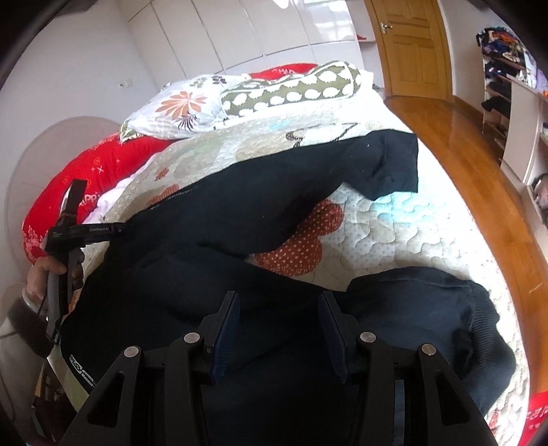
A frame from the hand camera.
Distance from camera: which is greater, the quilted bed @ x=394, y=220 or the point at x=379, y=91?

The point at x=379, y=91

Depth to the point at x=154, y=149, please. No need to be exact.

26 inches

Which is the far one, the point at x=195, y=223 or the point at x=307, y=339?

The point at x=195, y=223

